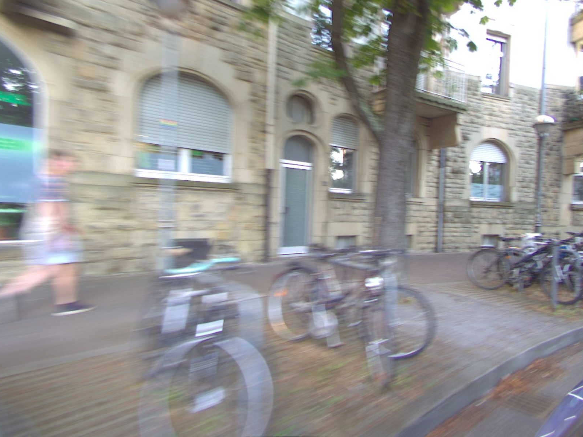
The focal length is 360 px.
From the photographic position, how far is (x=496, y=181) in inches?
514

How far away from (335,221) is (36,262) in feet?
22.0

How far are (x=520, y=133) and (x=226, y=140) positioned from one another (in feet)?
34.6

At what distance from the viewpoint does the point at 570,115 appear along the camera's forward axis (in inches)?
519

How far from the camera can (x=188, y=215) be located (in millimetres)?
6982

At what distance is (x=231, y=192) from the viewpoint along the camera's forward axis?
7535 mm

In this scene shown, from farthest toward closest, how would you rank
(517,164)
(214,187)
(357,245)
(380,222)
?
(517,164) > (214,187) > (380,222) > (357,245)

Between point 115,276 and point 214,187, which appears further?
point 214,187

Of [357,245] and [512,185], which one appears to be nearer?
[357,245]

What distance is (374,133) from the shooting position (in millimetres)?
5723

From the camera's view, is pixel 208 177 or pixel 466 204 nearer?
pixel 208 177

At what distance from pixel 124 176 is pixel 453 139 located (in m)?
9.04

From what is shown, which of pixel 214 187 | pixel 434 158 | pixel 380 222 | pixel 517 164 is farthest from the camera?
pixel 517 164

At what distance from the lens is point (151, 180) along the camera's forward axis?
6.50 metres

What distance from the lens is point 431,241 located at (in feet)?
37.4

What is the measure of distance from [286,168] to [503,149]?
8447mm

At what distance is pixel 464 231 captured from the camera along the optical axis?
11731 mm

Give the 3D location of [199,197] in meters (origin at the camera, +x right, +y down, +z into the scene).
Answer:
(-1.81, -0.40, 7.10)

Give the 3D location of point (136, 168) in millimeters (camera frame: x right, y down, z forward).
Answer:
(-2886, -895, 6713)

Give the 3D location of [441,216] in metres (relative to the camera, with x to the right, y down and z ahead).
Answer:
(4.75, -0.06, 11.50)

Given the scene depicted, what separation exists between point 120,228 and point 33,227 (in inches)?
101

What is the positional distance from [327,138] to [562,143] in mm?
9806

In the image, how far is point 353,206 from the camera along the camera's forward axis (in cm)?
976
